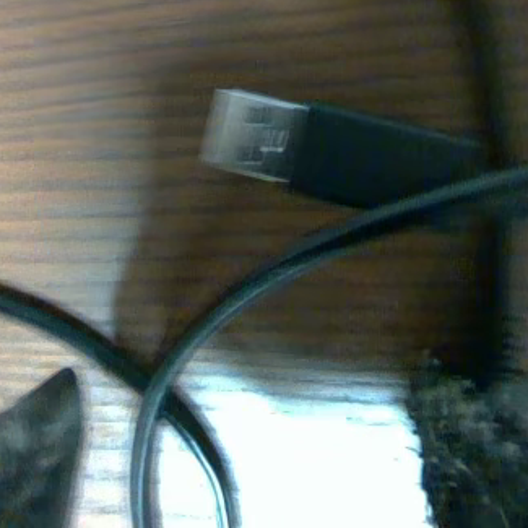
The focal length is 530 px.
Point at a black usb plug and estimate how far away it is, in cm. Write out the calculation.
Location: (356, 160)
Edge pixels: (209, 124), (451, 182)
Size in the image = sqrt((451 - 209)^2 + (182 - 124)^2) = 249 px
Physical size: about 4.3 cm
Depth = focal length * physical size / size in the image = 530 * 4.3 / 249 = 9.2 cm
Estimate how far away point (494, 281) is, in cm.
9.1
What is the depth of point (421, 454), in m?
0.084
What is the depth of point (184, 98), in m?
0.095
